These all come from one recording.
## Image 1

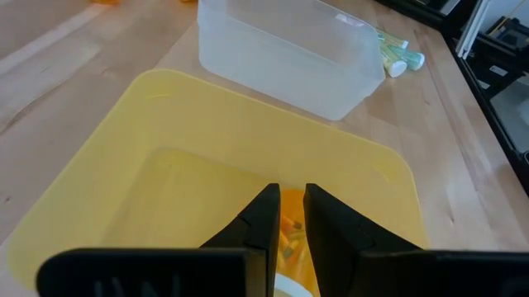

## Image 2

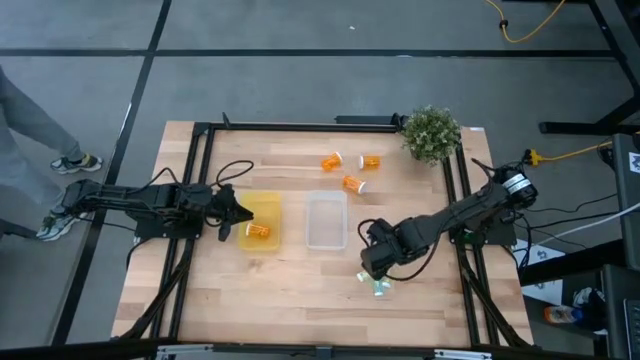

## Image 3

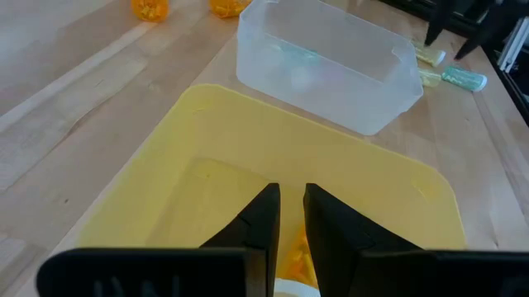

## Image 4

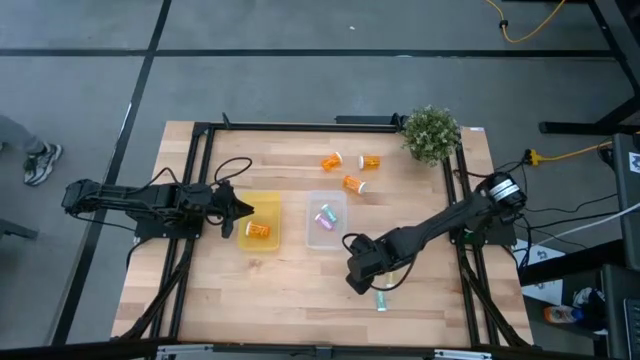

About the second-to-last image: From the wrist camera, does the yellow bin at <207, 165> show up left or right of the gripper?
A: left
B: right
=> A
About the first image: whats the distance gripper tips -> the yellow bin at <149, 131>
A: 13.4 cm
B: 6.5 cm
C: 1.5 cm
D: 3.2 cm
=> A
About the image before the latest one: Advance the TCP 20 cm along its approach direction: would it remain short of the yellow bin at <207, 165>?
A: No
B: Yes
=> A
